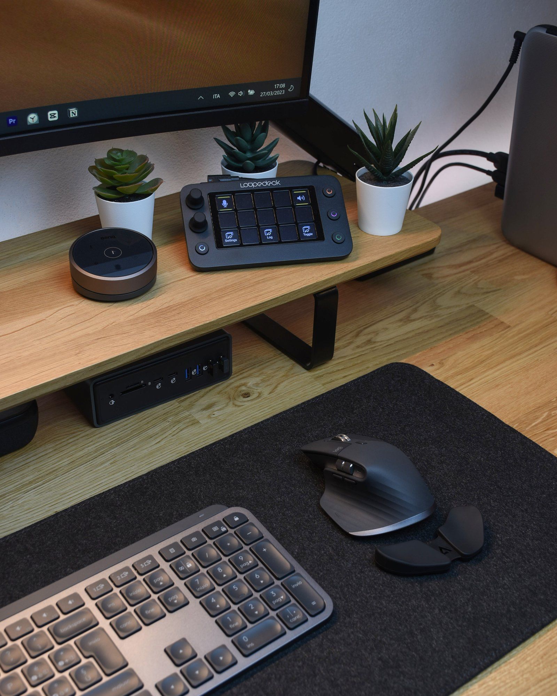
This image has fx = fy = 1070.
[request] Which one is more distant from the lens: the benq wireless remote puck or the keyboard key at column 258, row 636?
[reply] benq wireless remote puck
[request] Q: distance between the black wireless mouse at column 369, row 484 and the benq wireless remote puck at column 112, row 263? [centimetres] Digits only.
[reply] 28.4
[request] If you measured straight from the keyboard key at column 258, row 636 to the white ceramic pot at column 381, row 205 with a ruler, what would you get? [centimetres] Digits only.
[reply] 43.4
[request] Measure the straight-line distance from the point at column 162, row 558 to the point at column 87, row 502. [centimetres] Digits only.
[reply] 9.0
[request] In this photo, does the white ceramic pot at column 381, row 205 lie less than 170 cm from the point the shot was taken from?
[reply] Yes
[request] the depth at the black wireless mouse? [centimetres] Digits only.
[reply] 83.8
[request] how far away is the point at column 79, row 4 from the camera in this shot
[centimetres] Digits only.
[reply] 85.6
